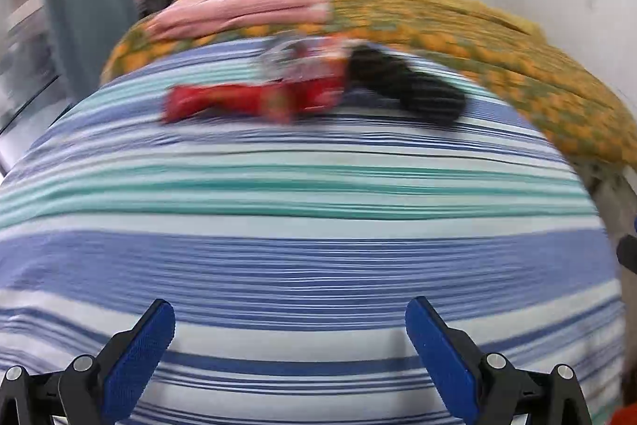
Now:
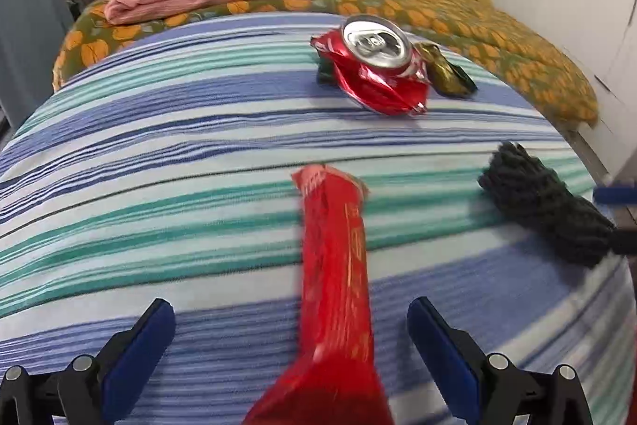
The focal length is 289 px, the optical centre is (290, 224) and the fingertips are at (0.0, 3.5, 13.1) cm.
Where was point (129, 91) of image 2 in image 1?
[140, 97]
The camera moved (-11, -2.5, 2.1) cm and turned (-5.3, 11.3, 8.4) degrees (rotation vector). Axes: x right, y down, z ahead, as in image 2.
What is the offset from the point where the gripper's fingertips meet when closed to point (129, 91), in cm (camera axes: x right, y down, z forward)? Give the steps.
Same point in image 1: (140, 97)
Lens distortion: too large to triangulate
Depth ≈ 21.2 cm
Right of the camera ≈ -14.6 cm
Down from the camera ≈ -12.1 cm
Offset = (right, down, depth) − fingertips = (-14.6, -12.1, 21.2) − (0.0, 3.5, 13.1) = (-14.6, -15.6, 8.1) cm
Between the fingers? no
